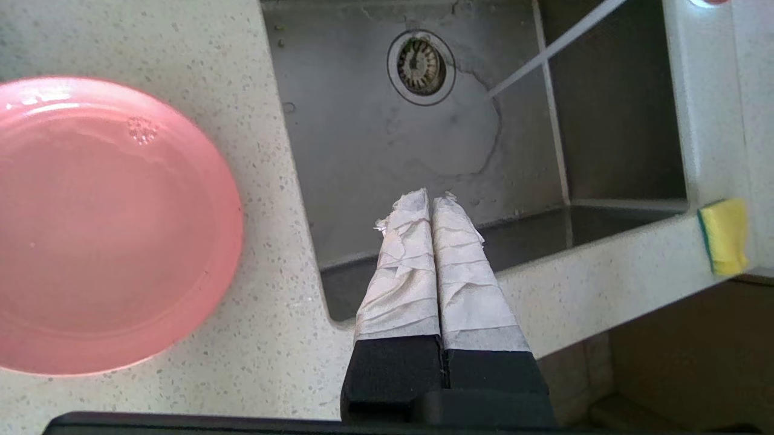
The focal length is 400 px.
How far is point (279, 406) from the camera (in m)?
0.332
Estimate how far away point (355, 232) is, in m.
0.582
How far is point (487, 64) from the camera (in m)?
0.659
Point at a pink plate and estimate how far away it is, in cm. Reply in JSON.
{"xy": [103, 224], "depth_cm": 28.3}
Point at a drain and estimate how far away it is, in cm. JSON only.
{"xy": [421, 67], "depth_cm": 62.2}
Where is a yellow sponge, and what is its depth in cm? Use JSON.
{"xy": [722, 235], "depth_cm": 49.4}
